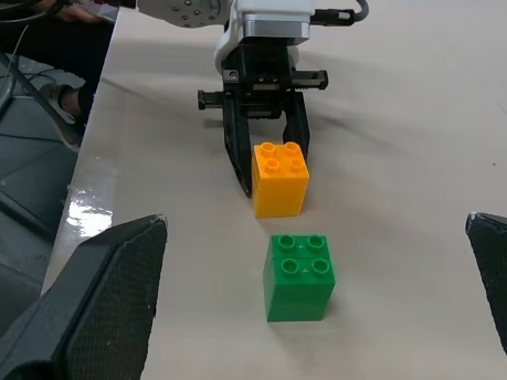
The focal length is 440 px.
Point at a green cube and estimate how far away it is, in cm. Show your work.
Position in the image: (299, 282)
Edge pixels: (299, 235), (299, 320)
Apparent span = 320 - 235 = 85 px
Physical span: about 4.6 cm
Distance from the camera = focal length * physical span / apparent span = 440 * 4.6 / 85 = 23.8 cm
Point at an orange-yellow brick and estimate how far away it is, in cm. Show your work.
Position in the image: (280, 172)
Edge pixels: (280, 145), (280, 215)
Apparent span = 215 - 145 = 70 px
Physical span: about 4.6 cm
Distance from the camera = focal length * physical span / apparent span = 440 * 4.6 / 70 = 28.9 cm
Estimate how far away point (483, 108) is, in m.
0.430
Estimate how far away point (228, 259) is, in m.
0.260
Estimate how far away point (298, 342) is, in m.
0.228
